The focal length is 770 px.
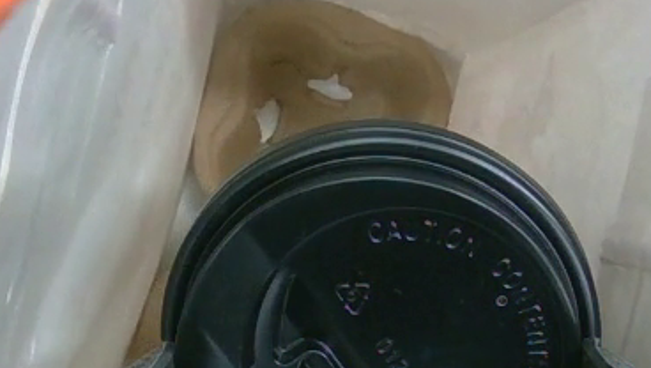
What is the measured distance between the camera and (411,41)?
0.301m

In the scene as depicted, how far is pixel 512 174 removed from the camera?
5.51 inches

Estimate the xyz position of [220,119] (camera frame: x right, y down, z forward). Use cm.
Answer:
(-4.2, -2.5, 32.0)

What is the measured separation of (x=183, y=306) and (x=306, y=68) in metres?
0.186

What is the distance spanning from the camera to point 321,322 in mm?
140

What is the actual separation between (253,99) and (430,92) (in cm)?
7.1

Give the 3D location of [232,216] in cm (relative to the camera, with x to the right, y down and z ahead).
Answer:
(-1.7, 0.6, 14.1)

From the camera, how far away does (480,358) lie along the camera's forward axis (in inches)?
5.46

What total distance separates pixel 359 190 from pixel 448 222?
17mm

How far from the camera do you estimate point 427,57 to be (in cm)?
30.1

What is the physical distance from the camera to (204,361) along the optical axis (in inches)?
5.55

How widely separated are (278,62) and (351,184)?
0.609 feet

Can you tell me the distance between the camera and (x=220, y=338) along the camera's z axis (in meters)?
0.140

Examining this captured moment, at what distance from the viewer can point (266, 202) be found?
13.7cm

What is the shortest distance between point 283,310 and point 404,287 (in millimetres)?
22

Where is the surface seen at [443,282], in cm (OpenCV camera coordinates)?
(2.1, 1.8, 13.7)

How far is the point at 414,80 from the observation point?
30.6cm
